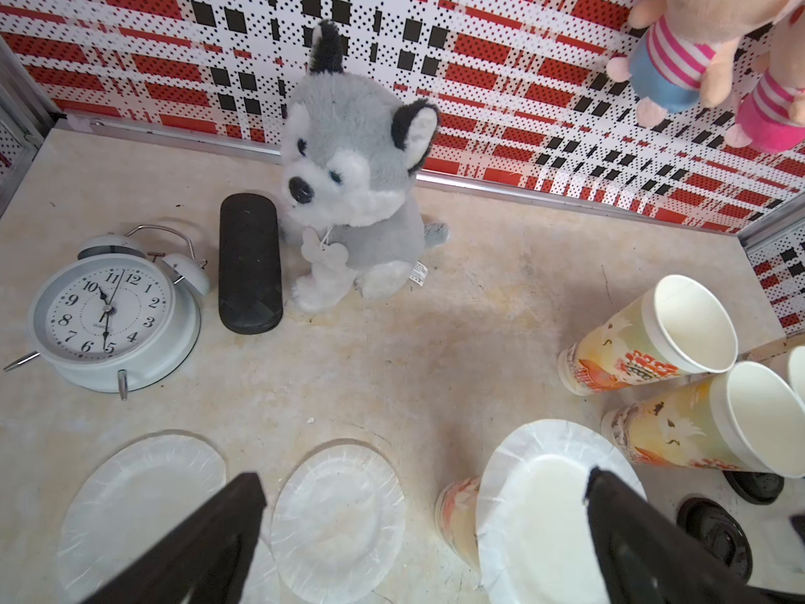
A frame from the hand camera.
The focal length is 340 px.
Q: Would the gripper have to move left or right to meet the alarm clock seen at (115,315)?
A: left
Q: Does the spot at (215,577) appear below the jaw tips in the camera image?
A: yes
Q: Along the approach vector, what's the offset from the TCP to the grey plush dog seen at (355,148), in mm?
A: 206 millimeters
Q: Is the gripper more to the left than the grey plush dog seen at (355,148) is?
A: no
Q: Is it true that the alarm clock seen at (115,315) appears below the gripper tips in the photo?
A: no
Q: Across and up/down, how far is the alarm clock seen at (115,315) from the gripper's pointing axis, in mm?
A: 273 millimeters left, 63 millimeters down
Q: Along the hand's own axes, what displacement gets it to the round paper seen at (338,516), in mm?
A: 79 millimeters left, 231 millimeters down, 138 millimeters forward
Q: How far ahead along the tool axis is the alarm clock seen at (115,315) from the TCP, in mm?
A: 202 millimeters
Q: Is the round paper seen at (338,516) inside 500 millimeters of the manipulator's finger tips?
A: yes
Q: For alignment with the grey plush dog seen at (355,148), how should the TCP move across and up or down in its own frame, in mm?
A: 49 millimeters left, 65 millimeters up
